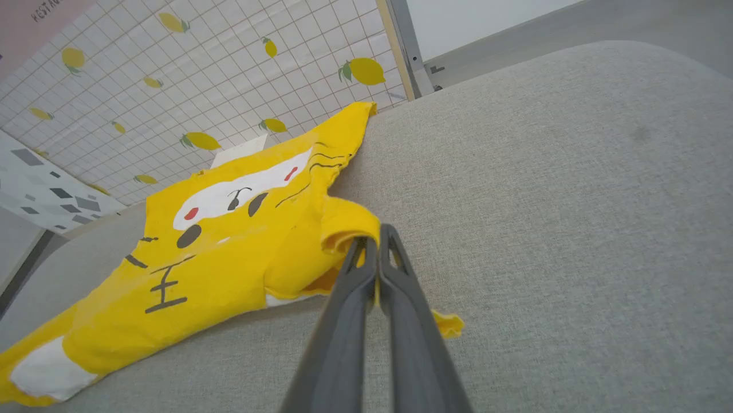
The surface at column 66, row 198 and the surface at column 74, row 150 differ in depth, and the closer of them is the surface at column 74, row 150.
The distance from the surface at column 590, row 144 to the surface at column 98, row 206 is 160.3 cm.
The estimated depth of the surface at column 590, row 144 from the camera is 21.7 cm.
The scene depth at the surface at column 98, row 206 is 114.8 cm.
